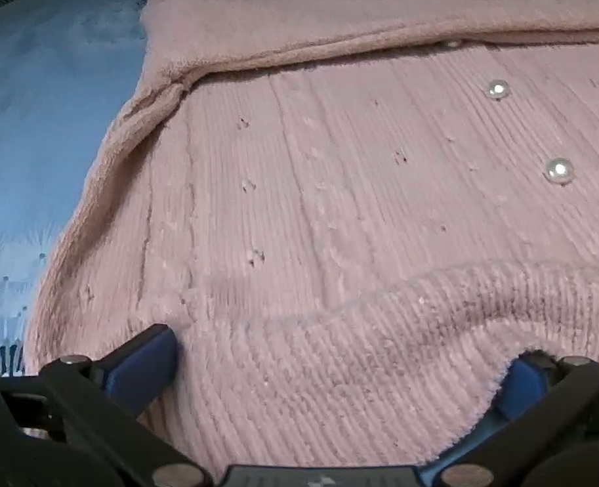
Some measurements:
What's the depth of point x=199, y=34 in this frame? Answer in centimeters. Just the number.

29.1

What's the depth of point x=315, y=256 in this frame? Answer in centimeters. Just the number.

18.7

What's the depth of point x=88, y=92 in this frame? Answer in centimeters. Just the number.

32.3

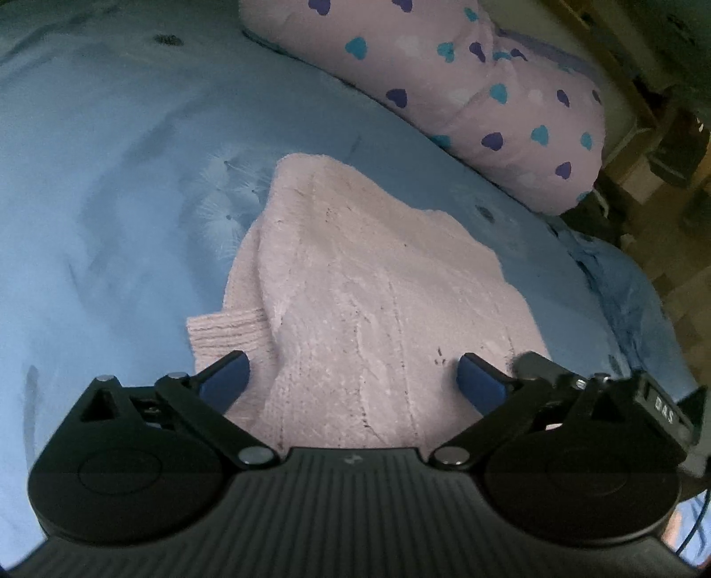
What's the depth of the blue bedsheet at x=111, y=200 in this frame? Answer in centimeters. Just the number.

17.4

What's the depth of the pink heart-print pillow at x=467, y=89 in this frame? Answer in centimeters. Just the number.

52.6

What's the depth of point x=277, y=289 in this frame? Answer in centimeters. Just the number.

15.4

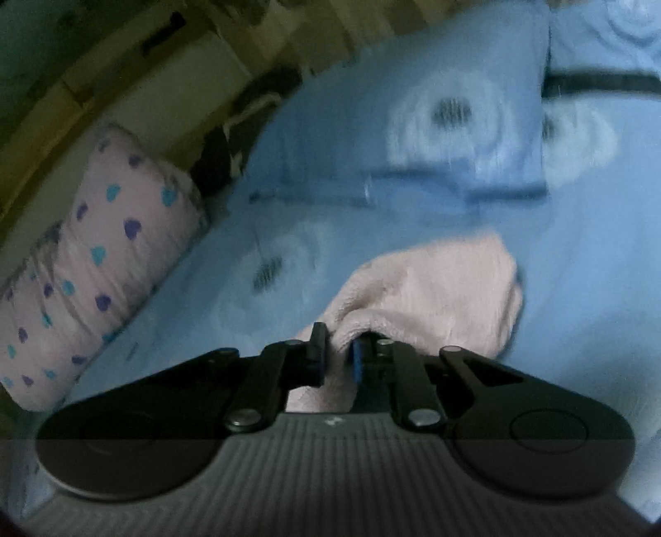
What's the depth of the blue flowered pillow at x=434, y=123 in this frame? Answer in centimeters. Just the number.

23.2

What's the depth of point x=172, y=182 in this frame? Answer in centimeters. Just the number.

61.0

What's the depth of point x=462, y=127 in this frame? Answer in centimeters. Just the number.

21.0

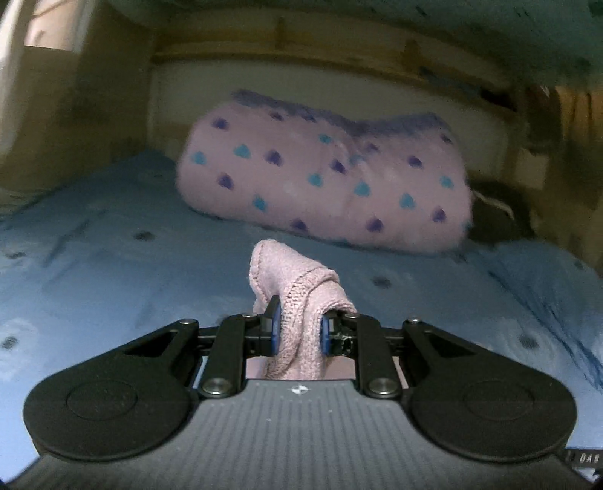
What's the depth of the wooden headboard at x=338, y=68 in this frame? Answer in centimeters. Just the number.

122.9

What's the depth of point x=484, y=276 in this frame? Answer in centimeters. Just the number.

75.4

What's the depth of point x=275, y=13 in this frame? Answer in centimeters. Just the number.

111.6

